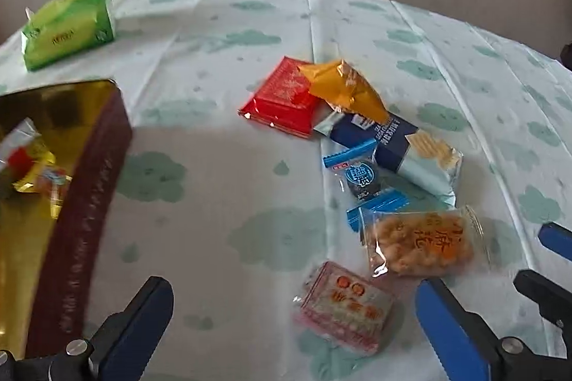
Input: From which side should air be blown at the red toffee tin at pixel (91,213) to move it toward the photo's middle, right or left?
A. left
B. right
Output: A
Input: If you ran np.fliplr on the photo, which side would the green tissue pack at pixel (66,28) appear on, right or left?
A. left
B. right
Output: B
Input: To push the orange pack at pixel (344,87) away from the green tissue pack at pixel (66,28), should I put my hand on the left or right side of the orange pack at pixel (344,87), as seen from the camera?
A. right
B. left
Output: B
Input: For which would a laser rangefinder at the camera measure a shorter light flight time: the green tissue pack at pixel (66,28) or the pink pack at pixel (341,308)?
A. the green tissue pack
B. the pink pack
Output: B
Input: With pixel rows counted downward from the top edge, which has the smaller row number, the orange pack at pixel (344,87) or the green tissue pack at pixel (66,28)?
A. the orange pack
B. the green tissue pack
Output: B
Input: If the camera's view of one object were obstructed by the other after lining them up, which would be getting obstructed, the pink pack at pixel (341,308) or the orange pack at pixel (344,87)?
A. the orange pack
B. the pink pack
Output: A
